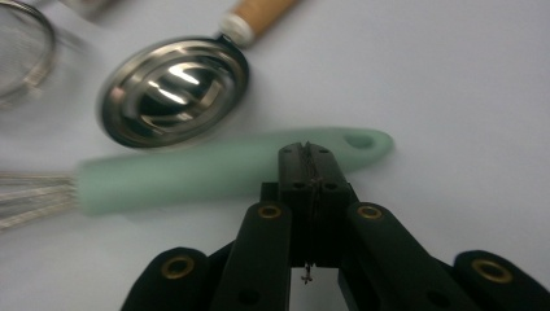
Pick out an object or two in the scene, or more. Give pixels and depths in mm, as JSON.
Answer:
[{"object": "sieve", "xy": [22, 55], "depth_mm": 158}, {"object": "whisk", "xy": [214, 170], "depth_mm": 122}]

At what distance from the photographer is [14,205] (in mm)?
123

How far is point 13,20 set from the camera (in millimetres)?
143

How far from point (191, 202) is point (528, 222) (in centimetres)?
15.1

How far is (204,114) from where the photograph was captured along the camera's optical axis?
13.4 cm

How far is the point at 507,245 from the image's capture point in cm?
12.1

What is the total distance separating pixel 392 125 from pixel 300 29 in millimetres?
81

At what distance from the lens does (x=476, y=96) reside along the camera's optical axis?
154 mm

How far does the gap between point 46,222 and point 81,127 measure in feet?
0.15

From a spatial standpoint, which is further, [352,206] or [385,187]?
[385,187]

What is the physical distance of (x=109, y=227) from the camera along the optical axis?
120 mm

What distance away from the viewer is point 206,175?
0.399ft

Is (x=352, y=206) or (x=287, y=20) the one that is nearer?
(x=352, y=206)

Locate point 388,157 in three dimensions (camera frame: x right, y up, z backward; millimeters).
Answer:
(55, -1, -137)

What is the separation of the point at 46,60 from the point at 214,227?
11.0 centimetres

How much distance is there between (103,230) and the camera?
119mm

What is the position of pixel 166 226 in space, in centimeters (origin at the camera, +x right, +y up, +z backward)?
(-4.6, -3.0, -12.0)

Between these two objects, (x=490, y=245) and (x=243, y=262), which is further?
(x=490, y=245)
